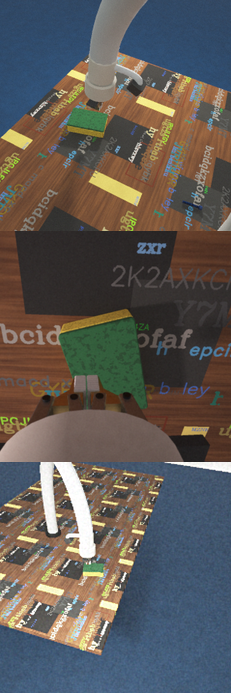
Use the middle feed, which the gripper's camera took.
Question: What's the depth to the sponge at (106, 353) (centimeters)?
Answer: About 15.7 centimeters

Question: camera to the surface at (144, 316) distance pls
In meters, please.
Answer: About 0.179 meters

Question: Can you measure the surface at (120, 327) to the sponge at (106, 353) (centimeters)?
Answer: About 2.5 centimeters

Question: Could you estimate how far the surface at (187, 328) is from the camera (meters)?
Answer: About 0.191 meters

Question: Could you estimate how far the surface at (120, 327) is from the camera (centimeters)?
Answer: About 14.8 centimeters

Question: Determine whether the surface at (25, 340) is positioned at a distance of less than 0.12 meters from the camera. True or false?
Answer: False

